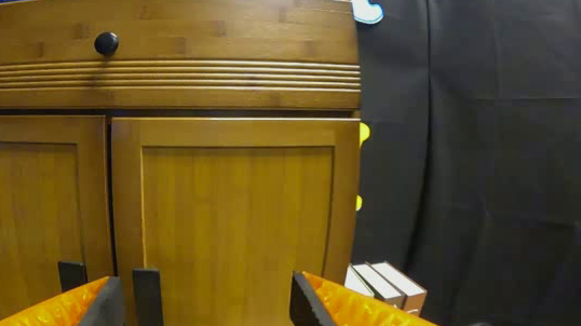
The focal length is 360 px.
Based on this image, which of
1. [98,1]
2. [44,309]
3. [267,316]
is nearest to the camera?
[44,309]

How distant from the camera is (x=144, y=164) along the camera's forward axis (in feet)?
1.076

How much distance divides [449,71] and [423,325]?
41.55 inches

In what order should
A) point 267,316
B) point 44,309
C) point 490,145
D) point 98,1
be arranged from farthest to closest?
point 490,145 → point 267,316 → point 98,1 → point 44,309

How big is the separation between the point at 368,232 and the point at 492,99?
0.581 metres

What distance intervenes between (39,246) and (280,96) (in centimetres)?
33.7

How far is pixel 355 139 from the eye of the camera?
38.1 centimetres

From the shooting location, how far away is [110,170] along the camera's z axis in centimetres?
32.5

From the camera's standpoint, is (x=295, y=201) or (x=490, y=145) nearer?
(x=295, y=201)

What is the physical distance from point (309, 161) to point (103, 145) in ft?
0.716

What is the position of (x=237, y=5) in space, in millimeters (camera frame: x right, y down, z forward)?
(-50, -187, 327)

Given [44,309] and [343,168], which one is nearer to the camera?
[44,309]

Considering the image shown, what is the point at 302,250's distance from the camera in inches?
15.21

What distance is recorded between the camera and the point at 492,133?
2.847ft

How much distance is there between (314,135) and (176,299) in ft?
0.860

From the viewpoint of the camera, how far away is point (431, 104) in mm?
1061

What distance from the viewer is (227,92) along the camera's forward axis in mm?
337

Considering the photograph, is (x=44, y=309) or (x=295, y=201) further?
(x=295, y=201)

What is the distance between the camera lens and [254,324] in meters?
0.389

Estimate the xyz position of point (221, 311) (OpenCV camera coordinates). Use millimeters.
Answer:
(-70, 203, 375)

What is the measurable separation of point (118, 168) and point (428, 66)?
1.048 meters

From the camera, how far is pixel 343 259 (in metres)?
0.399

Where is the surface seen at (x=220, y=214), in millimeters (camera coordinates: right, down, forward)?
(-71, 62, 356)
